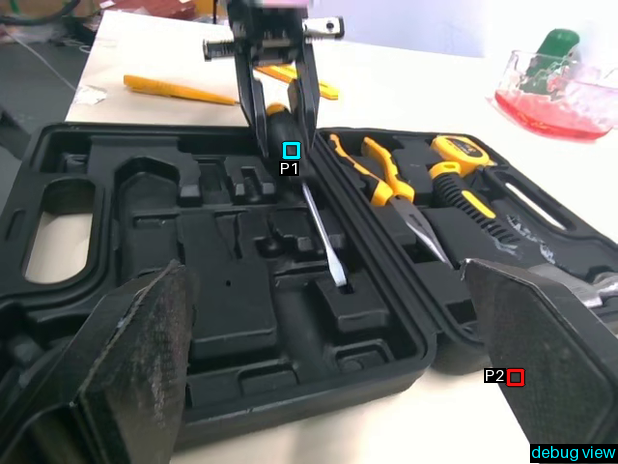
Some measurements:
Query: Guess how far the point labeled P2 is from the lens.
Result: From where the picture was taken, the point labeled P2 is about 0.077 metres away.
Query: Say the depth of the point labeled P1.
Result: The point labeled P1 is at a depth of 0.268 metres.
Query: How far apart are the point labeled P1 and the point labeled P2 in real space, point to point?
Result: The distance from the point labeled P1 to the point labeled P2 is 0.217 metres.
